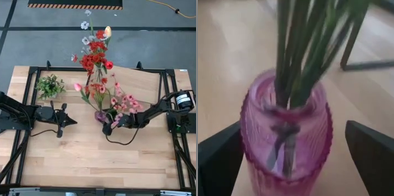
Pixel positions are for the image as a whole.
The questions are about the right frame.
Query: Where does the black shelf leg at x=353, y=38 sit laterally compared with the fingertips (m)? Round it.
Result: 0.07 m right to line up with the black shelf leg at x=353, y=38.
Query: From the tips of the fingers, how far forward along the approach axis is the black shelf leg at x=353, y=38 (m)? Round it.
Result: Still 0.12 m.
